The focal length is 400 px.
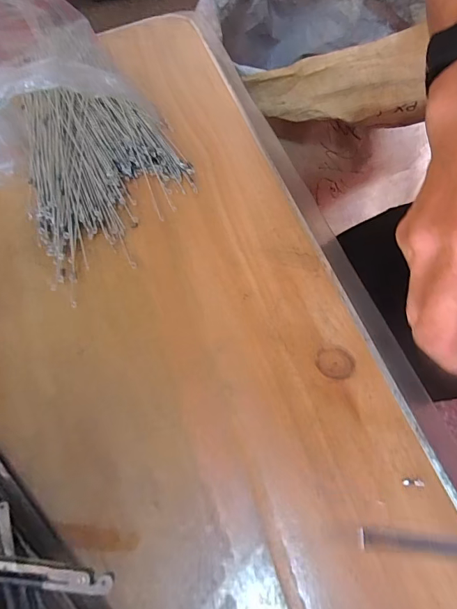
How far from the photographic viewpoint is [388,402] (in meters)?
0.226

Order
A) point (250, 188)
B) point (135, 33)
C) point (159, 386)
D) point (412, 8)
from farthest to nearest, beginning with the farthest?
point (412, 8)
point (135, 33)
point (250, 188)
point (159, 386)

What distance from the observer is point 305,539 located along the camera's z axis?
219 mm

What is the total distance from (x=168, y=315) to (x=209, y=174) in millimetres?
103

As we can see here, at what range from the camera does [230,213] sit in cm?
26.8

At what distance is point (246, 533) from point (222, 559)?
0.014 meters

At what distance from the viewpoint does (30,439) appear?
247 mm

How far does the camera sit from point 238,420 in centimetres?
23.5

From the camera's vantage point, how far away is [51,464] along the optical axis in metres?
0.242

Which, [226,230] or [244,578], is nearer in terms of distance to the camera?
[244,578]

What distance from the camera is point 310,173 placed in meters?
0.560

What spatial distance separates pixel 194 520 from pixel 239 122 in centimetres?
24.8

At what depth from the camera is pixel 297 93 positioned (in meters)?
0.373

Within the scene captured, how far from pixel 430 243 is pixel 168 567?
19.1 centimetres

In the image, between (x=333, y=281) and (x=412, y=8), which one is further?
(x=412, y=8)

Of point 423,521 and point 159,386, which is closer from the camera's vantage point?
point 423,521

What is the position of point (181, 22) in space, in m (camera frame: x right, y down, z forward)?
(-0.044, -0.260, 0.325)

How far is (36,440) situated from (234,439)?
0.342 feet

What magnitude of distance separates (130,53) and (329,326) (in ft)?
0.914

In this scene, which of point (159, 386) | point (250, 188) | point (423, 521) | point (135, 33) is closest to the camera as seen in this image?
point (423, 521)

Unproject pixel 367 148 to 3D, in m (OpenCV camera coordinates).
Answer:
(0.202, -0.227, 0.529)

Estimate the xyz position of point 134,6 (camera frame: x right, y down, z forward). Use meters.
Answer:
(-0.337, -1.064, 1.262)

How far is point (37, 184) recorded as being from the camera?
0.274 metres
